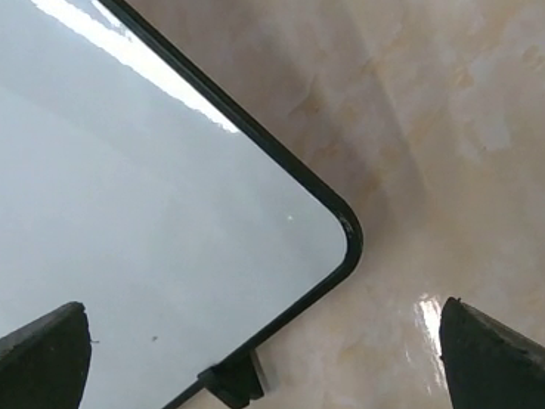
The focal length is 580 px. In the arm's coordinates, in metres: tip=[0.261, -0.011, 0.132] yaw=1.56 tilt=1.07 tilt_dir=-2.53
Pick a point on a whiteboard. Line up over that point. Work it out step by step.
Whiteboard: at (21, 155)
Going straight down, the gripper lands at: (490, 269)
Error right in the picture ≈ -0.192 m
Error up in the picture ≈ 0.047 m
Picture right, in the arm's axes = (cos(yaw), sin(yaw)) = (cos(1.56), sin(1.56)) = (0.011, 1.000)
Picture up, in the arm's axes = (-sin(yaw), cos(yaw)) = (-1.000, 0.011)
Move = error right × picture right + error up × picture up = -0.192 × (0.011, 1.000) + 0.047 × (-1.000, 0.011) = (-0.049, -0.191) m
Target = tip + move = (0.261, -0.011) + (-0.049, -0.191) = (0.212, -0.202) m
Distance to move = √((-0.049)² + (-0.191)²) = 0.197 m
Already lined up (within 0.02 m)? 0.197 ≥ 0.02, so no
